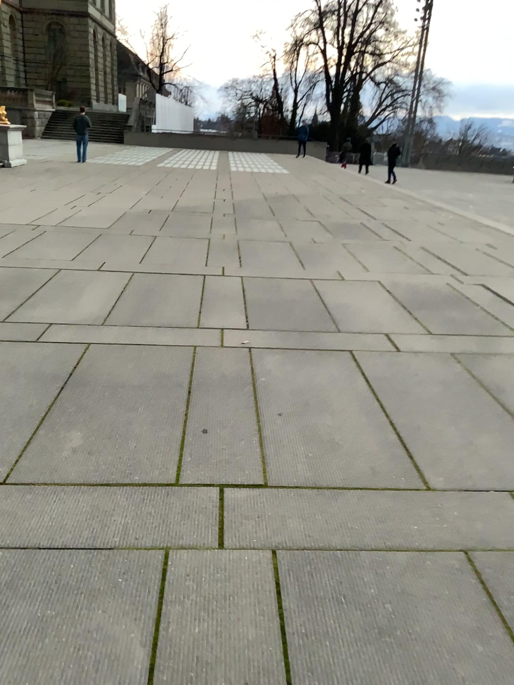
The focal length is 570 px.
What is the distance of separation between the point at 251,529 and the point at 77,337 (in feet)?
7.65

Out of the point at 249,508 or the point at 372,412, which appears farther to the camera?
the point at 372,412

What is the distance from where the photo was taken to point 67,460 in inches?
103

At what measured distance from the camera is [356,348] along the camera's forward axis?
4125mm

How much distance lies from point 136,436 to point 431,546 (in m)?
1.46

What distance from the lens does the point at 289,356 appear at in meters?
3.91

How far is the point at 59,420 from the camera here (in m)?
2.95

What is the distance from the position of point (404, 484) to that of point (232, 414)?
98 centimetres

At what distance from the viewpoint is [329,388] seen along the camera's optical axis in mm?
3467

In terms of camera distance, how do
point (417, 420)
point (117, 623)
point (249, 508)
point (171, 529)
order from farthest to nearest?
point (417, 420)
point (249, 508)
point (171, 529)
point (117, 623)

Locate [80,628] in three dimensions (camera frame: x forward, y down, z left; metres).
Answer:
(1.75, 0.91, 0.54)

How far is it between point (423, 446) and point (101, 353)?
2.14m

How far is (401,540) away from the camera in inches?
87.0

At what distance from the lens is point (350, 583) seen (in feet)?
6.52

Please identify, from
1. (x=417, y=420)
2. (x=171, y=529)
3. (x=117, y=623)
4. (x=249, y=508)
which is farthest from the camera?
(x=417, y=420)

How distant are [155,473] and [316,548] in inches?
31.8

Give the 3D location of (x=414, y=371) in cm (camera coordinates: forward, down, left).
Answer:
(377, 25, -106)

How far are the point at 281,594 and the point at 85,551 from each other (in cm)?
72

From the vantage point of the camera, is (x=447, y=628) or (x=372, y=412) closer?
(x=447, y=628)

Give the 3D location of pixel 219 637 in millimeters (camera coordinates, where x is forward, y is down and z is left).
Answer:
(1753, 933, 113)

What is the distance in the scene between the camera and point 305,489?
2.50 meters

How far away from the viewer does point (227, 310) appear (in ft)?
15.5

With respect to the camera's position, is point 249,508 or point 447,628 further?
point 249,508
